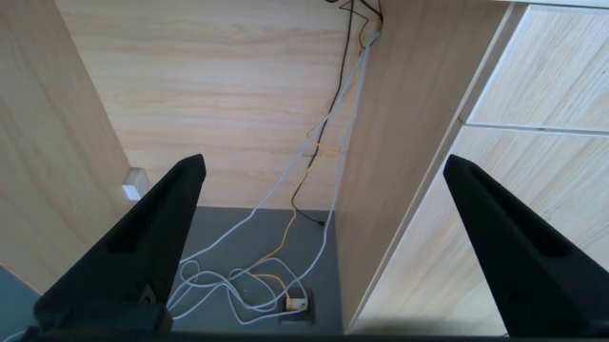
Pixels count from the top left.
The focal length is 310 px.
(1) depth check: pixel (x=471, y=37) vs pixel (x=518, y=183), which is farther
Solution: Pixel (x=518, y=183).
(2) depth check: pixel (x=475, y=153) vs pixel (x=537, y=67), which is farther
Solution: Pixel (x=475, y=153).
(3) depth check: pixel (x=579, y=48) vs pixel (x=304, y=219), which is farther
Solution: Pixel (x=304, y=219).
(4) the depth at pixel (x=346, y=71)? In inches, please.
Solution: Around 32.9 inches.
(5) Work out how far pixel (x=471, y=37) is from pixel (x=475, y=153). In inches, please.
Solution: Around 5.2 inches.
